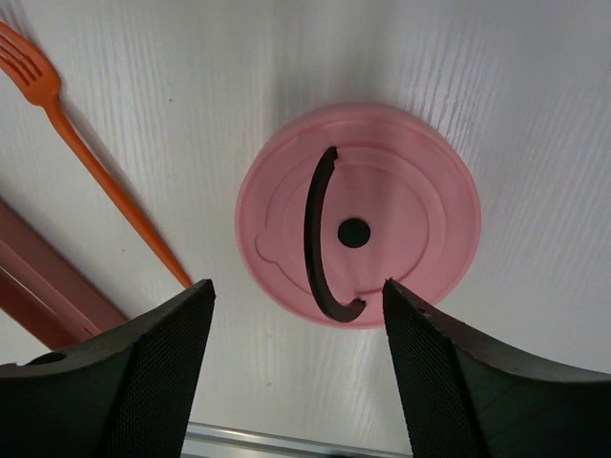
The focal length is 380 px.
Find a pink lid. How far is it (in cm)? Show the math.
Location: (399, 180)
Opposite edges: (245, 261), (467, 169)
Size in pixels = √((467 − 245)² + (261 − 169)²) = 240 px
Physical size ≈ 12.3 cm
Distance = focal length × physical size / size in pixels = 380 × 12.3 / 240 = 19.5 cm
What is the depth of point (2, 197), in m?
0.22
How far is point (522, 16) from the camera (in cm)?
15.4
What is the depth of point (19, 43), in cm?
17.7
